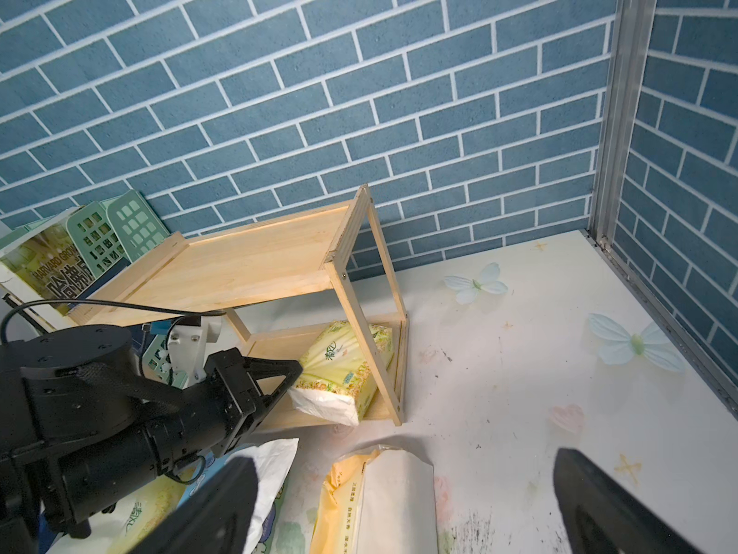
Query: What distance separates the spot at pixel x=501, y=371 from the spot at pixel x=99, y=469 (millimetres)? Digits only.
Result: 409
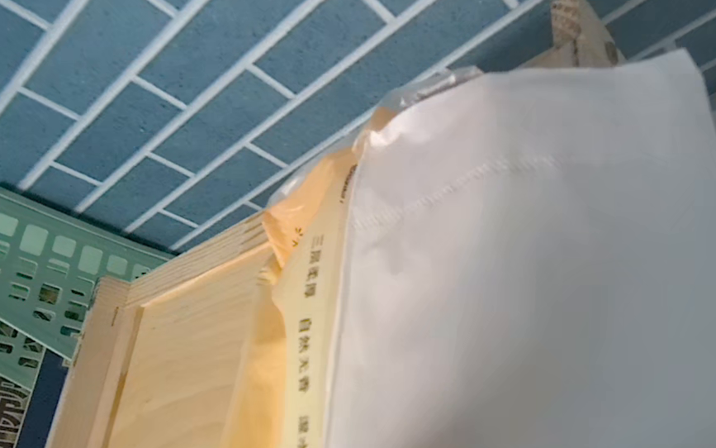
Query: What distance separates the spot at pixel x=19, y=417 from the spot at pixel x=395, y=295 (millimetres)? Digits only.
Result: 511
